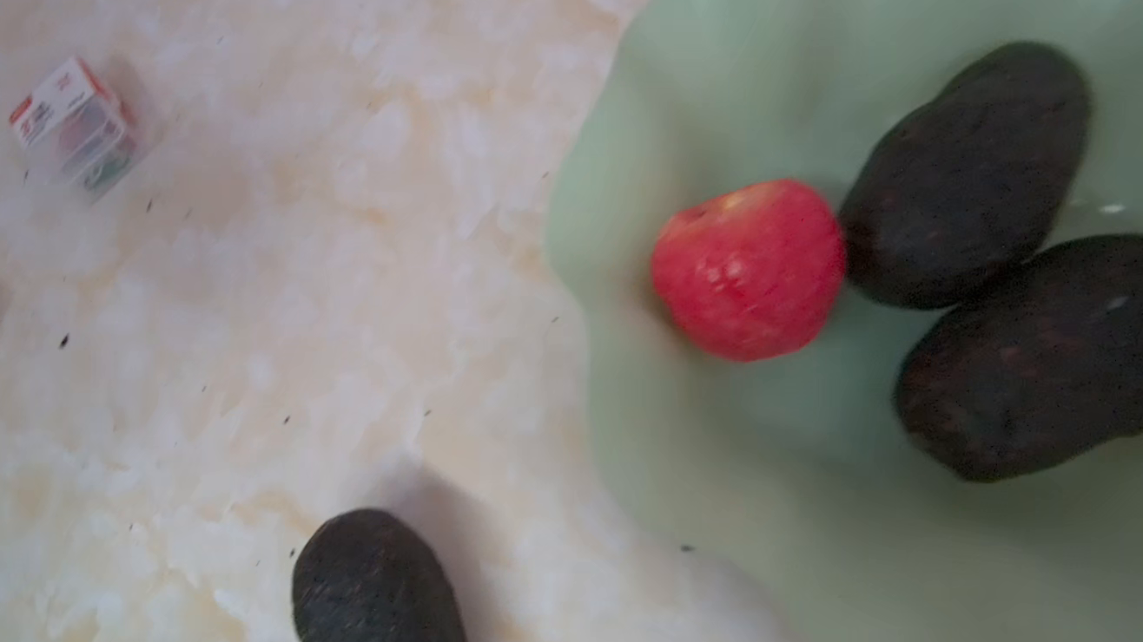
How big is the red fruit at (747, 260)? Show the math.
Real size ~ 5.0 cm
Endpoints: (725, 195), (780, 355)
Size in the image = sqrt((780 - 725)**2 + (355 - 195)**2) = 169 px
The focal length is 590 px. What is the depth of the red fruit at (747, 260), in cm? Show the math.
Depth = focal length * real size / size in the image = 590 * 5.0 / 169 = 17.5 cm
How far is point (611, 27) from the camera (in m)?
0.263
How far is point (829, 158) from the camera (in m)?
0.218
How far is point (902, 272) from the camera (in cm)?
16.8
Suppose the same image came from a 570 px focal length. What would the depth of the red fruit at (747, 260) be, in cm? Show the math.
Depth = focal length * real size / size in the image = 570 * 5.0 / 169 = 16.9 cm
